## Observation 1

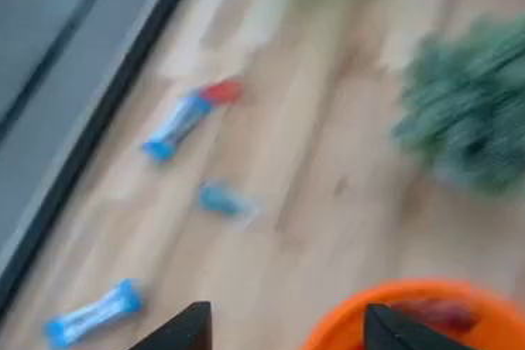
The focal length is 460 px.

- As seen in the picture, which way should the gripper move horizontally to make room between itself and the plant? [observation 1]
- Left.
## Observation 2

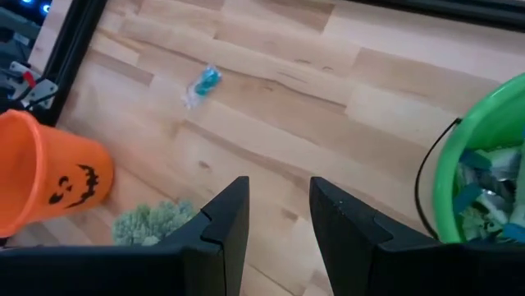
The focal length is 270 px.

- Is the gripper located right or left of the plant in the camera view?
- Right.
